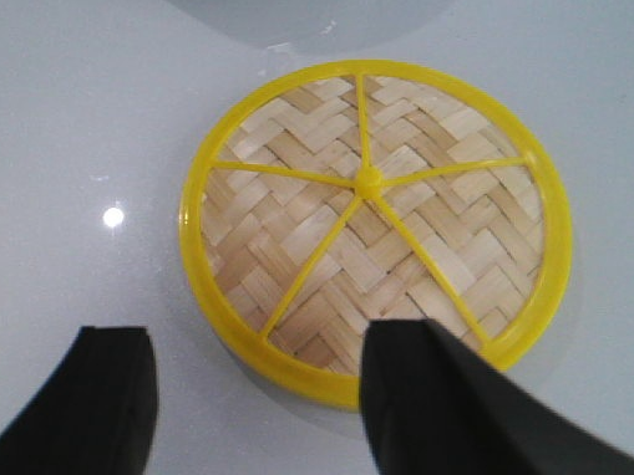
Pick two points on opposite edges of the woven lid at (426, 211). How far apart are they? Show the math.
Physical size ≈ 21.5 cm
Edges: (189, 275), (556, 177)
Apparent size = √((556 - 189)² + (275 - 177)²) = 380 px
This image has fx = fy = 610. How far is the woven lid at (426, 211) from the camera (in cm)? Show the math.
Distance = focal length · physical size / apparent size = 610 · 21.5 / 380 = 34.5 cm
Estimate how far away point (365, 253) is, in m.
0.32
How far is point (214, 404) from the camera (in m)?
0.33
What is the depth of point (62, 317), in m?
0.36
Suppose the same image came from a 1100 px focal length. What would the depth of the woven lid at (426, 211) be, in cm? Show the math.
Distance = focal length · physical size / apparent size = 1100 · 21.5 / 380 = 62.2 cm
